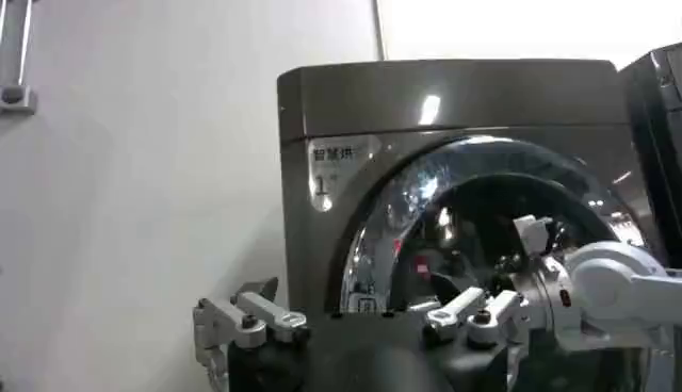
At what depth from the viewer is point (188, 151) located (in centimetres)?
136.6

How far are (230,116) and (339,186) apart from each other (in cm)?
100.5

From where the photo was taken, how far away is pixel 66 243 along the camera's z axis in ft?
4.14

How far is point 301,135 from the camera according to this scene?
574 mm

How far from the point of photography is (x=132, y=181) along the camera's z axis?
1.33 metres

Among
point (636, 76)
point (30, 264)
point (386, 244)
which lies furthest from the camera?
point (30, 264)

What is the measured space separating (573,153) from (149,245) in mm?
1316

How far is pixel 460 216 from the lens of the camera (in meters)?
0.55

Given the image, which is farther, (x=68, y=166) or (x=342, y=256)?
(x=68, y=166)

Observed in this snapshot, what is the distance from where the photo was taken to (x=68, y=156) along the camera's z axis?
1329mm

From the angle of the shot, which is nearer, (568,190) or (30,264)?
(568,190)

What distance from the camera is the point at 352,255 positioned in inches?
20.10

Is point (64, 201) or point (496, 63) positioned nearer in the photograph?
point (496, 63)

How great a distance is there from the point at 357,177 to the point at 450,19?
137.3cm

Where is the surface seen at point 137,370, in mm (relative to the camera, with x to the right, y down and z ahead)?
(-684, 592, 1189)

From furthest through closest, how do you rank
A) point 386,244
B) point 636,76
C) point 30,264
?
point 30,264 > point 636,76 > point 386,244

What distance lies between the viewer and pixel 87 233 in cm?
127.4

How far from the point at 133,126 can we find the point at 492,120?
52.11 inches

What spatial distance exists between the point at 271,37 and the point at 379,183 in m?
1.21

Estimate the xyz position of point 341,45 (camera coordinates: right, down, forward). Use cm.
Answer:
(1.2, -65.4, 151.8)

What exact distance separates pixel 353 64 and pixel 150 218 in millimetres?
1055

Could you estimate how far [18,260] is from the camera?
1.24m

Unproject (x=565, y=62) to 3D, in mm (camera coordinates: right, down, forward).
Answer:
(432, -256, 665)
